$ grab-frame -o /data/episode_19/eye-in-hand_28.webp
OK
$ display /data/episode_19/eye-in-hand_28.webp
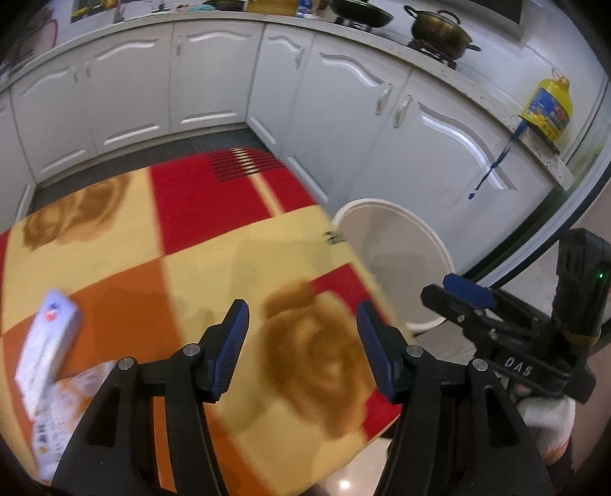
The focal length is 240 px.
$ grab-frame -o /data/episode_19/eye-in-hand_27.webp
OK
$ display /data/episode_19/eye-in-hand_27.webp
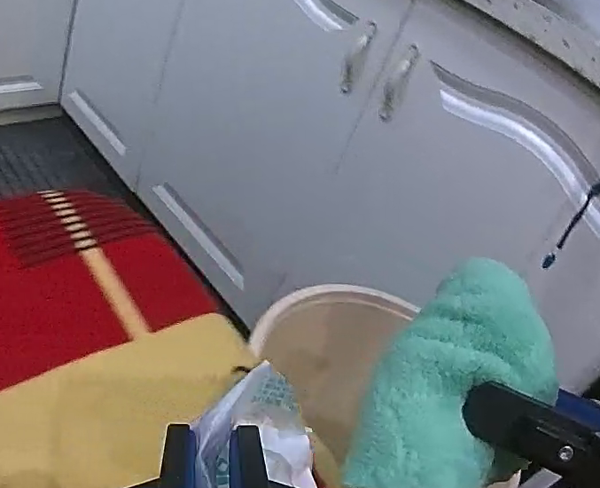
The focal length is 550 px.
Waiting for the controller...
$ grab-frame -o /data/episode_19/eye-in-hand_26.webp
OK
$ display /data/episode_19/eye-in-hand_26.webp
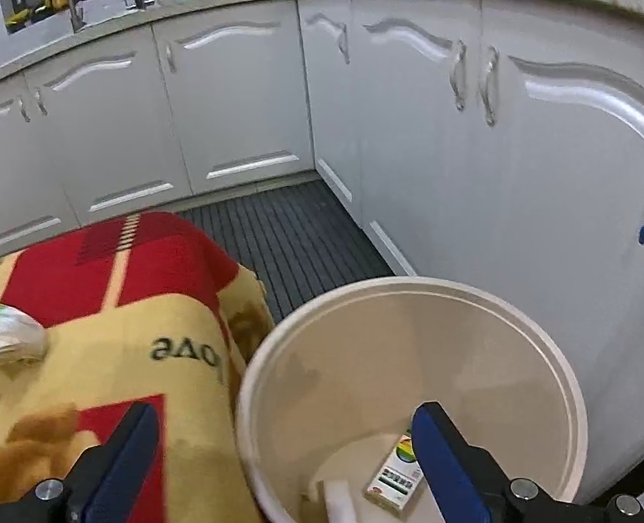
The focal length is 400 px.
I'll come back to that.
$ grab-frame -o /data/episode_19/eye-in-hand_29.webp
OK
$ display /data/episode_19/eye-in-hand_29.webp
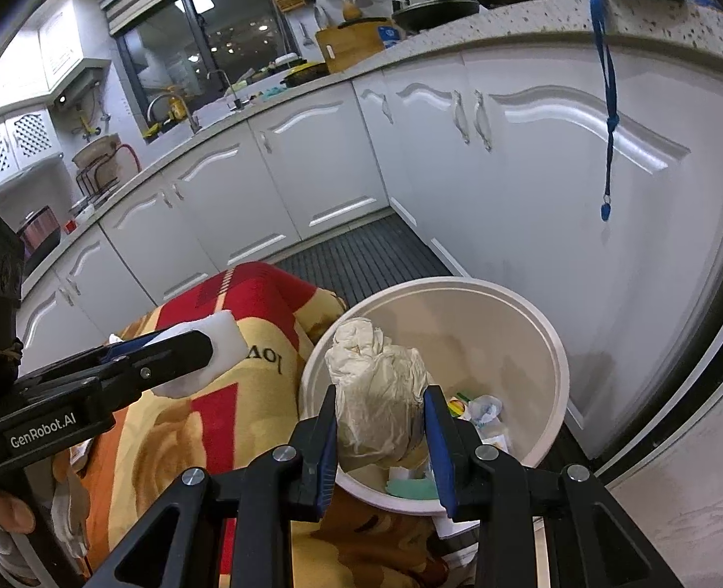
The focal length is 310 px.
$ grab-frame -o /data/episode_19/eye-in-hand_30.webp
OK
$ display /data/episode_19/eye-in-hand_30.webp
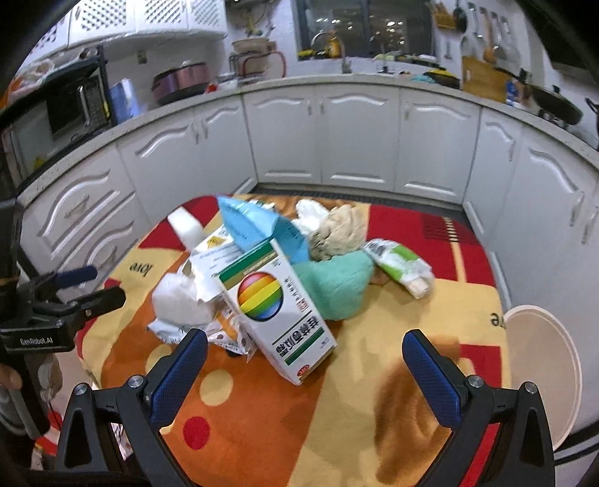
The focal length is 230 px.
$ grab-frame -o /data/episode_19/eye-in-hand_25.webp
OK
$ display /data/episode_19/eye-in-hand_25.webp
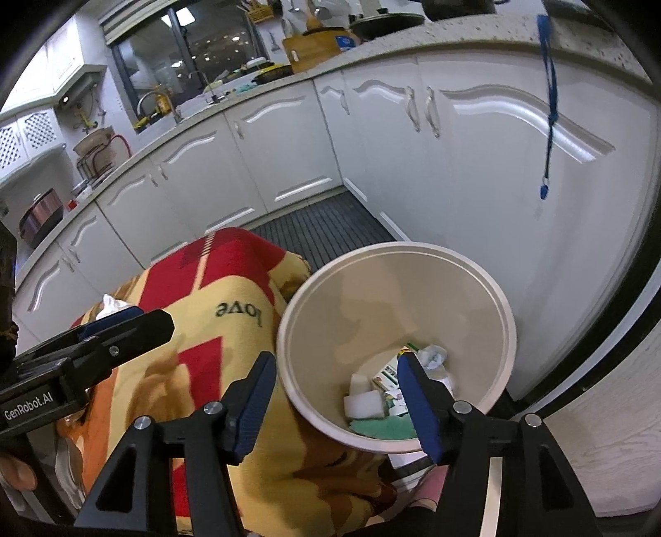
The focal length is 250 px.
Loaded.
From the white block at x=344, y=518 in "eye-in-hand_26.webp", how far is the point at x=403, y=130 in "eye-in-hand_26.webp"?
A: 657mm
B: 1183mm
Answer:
A
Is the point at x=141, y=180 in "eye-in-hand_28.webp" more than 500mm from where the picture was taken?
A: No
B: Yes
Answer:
A
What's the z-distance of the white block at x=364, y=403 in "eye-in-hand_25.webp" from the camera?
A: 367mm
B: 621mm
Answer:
A
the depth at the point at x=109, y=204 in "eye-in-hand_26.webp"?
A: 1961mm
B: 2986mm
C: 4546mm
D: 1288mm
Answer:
D
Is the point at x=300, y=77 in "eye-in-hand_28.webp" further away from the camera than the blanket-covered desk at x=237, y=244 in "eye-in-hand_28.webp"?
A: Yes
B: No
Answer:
A
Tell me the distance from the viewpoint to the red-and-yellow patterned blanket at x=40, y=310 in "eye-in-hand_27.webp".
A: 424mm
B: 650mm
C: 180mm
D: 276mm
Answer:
D
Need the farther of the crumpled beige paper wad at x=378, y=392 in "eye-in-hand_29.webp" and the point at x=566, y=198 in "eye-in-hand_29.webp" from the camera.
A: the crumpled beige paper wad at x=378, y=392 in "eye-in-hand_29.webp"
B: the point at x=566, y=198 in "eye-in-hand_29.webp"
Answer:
B
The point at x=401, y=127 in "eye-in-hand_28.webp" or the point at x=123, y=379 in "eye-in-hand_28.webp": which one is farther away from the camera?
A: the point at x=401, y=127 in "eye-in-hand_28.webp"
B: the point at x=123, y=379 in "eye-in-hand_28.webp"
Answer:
A
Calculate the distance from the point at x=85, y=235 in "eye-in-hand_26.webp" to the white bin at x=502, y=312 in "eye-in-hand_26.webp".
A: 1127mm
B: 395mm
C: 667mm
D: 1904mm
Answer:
B
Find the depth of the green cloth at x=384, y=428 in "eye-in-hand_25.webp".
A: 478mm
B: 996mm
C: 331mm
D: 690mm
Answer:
C
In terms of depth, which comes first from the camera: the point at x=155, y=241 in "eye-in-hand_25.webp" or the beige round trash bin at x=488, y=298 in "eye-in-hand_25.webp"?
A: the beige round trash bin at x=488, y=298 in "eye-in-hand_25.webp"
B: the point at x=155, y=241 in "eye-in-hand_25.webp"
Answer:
A
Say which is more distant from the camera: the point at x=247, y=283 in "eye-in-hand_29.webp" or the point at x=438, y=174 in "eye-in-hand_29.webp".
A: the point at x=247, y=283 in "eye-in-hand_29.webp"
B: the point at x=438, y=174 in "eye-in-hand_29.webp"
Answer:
B
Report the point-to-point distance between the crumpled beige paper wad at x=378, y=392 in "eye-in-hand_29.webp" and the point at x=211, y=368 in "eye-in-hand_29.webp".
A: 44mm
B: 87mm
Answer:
B
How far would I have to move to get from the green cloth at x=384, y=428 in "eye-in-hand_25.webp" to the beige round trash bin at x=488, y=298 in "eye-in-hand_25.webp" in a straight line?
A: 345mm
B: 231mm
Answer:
B
